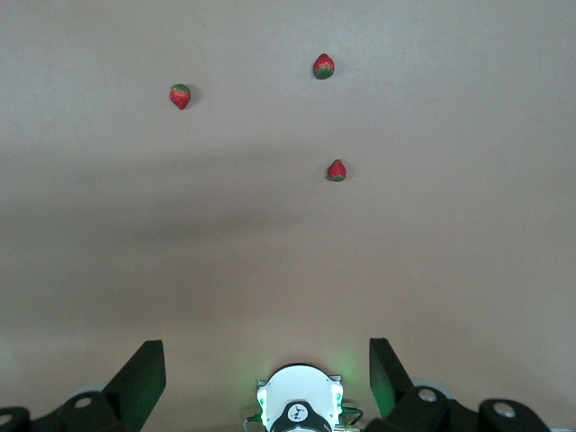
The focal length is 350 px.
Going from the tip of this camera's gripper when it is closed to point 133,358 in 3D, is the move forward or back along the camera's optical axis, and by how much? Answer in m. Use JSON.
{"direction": "back", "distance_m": 0.033}

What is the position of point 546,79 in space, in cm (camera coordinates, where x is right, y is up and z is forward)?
(41.3, 22.2, 55.6)

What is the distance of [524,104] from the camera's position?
0.570 metres

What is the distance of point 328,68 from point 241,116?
0.528ft

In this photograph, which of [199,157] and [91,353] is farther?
[91,353]

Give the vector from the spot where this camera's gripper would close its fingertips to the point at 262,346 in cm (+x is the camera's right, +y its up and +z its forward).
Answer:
(-4.9, -21.8, 58.6)

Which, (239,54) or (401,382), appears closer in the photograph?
(401,382)

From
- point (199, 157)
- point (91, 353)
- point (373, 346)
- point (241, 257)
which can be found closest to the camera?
point (373, 346)

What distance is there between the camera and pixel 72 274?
2.278ft

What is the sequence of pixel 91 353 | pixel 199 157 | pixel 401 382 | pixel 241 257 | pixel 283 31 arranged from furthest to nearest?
pixel 91 353
pixel 241 257
pixel 199 157
pixel 283 31
pixel 401 382

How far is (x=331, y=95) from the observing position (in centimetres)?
57.0

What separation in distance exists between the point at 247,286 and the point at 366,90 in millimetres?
425

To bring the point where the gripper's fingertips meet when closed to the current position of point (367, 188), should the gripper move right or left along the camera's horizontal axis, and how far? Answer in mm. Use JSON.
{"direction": "right", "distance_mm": 149}

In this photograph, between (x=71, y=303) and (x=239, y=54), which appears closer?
(x=239, y=54)

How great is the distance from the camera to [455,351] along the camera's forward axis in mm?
746

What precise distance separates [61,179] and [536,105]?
0.833 meters

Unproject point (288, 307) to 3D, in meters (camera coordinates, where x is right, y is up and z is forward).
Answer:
(-0.004, -0.184, 0.714)

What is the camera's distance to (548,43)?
538 mm

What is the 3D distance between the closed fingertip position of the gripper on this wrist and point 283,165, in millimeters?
473

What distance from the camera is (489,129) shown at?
0.584 m

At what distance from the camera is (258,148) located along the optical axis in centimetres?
60.2

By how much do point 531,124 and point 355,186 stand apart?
1.013 feet

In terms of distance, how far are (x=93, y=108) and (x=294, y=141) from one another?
0.345 metres

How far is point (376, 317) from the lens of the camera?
71.8 cm

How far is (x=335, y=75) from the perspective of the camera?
55.9 cm

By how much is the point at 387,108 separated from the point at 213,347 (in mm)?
595

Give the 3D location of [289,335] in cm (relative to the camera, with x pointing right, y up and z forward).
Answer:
(-0.2, -25.0, 73.8)
